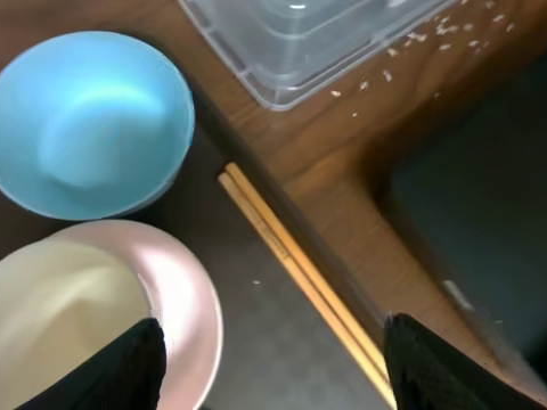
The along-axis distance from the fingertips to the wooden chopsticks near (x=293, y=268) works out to 13.0cm.
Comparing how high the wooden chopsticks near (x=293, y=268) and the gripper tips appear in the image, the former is higher.
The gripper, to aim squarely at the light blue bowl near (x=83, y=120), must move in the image up.
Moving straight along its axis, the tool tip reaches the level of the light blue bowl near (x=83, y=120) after 18.3cm.
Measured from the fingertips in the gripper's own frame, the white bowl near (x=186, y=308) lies 4.1cm left, 5.7cm down and 7.4cm forward.
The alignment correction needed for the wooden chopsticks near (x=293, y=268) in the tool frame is 1.7cm right and 7.2cm down.
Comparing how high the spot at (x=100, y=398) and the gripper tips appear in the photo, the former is lower.
